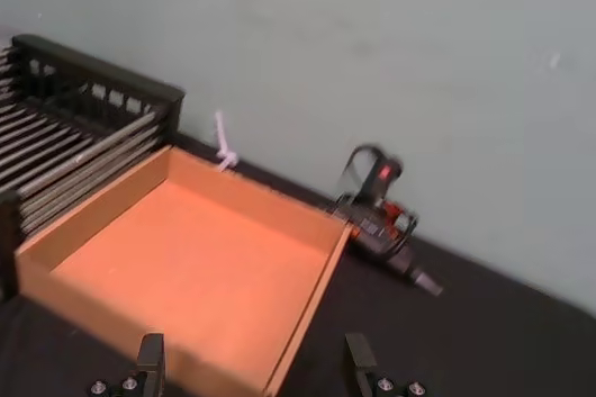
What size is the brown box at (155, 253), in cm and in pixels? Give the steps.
Actual span ≈ 19.9 cm
Edge pixels: (71, 211), (306, 329)
Span in pixels = √((306 - 71)² + (329 - 211)²) = 263 px
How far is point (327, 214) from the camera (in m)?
0.43
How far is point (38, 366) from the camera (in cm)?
28.2
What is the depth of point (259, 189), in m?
0.43
